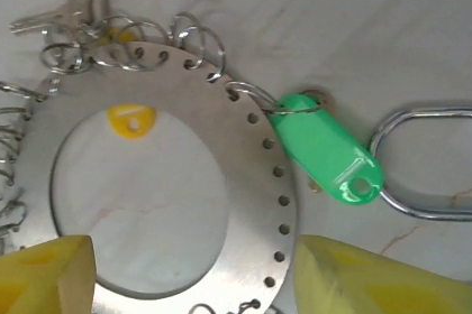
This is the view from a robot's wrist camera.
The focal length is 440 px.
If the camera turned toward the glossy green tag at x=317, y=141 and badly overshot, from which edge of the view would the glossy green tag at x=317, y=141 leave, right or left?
left
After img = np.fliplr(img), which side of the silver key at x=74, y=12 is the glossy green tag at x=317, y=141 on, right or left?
left
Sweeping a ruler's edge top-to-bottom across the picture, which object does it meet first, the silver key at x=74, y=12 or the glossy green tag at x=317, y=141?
the silver key
